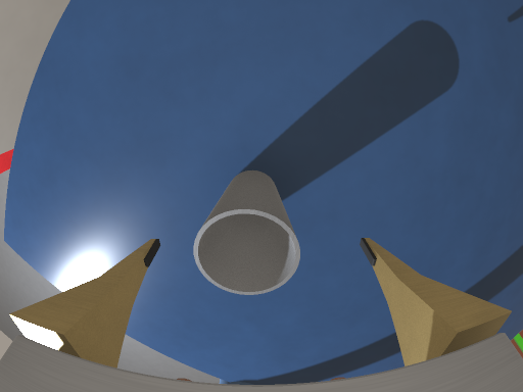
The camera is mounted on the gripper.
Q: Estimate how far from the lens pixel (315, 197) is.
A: 263 mm
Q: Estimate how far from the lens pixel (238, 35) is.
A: 201 mm
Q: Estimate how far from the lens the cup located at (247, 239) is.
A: 231 mm
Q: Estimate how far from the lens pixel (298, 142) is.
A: 241 mm
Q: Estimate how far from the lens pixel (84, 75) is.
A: 209 mm
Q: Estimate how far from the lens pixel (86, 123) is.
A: 230 mm
